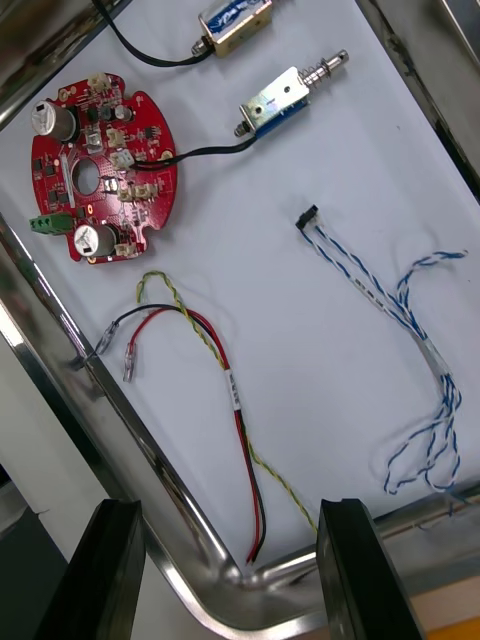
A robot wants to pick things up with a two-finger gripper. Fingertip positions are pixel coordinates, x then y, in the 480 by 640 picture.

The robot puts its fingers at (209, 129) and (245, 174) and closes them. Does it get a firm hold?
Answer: No

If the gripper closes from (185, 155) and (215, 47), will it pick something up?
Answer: No

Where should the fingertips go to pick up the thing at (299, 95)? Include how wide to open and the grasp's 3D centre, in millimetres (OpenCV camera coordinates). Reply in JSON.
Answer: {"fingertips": [[251, 78], [295, 146]], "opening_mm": 38, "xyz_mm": [20, -99, 186]}

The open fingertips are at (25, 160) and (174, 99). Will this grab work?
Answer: Yes

